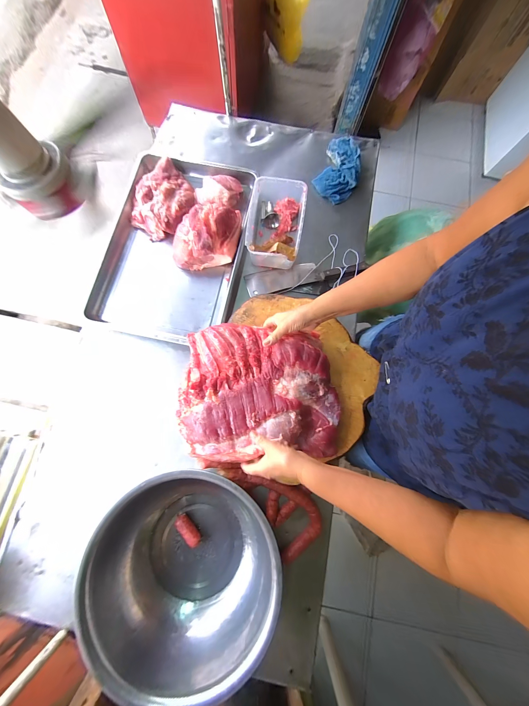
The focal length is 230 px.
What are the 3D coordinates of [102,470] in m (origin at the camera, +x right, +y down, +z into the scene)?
(-0.410, 0.298, 0.592)

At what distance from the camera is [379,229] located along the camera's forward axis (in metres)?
0.907

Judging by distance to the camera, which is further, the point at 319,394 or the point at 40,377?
the point at 40,377

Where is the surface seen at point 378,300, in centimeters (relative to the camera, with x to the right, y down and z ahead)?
(20.5, -9.5, 42.1)

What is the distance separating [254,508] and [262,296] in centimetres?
47.5

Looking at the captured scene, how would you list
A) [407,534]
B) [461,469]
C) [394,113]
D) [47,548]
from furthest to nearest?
[394,113], [47,548], [407,534], [461,469]

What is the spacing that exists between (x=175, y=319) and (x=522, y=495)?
27.83 inches

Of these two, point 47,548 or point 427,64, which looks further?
point 427,64

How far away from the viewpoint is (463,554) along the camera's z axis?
0.247m

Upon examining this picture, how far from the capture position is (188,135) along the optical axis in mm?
817

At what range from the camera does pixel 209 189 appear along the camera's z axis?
2.375ft

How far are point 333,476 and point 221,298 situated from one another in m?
0.543

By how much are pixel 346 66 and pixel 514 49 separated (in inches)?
41.35

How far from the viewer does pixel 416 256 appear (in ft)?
1.213

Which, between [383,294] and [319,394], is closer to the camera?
[383,294]

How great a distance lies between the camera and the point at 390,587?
1.156m

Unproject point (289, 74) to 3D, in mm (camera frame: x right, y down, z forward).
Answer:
(188, -2103, 1767)

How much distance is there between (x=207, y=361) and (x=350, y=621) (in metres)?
1.375

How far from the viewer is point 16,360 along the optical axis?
1.442 metres

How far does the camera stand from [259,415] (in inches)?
19.05

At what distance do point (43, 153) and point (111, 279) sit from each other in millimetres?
479

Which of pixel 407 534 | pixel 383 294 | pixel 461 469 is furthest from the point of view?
pixel 383 294

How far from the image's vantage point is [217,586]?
533 mm
